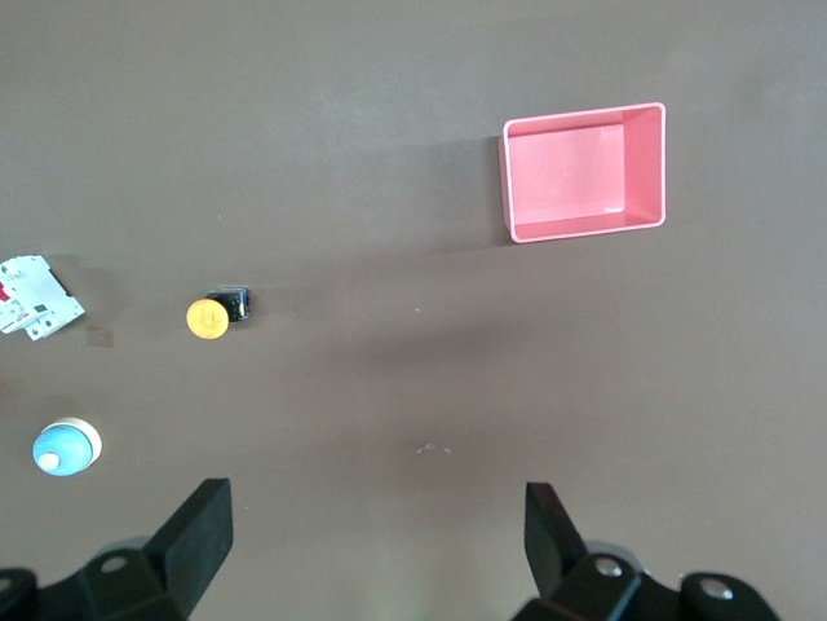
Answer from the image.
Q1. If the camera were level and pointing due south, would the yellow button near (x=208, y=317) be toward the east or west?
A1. east

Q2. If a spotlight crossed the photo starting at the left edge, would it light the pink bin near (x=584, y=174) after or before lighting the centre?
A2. after

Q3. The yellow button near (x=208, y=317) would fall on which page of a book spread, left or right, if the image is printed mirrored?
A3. right

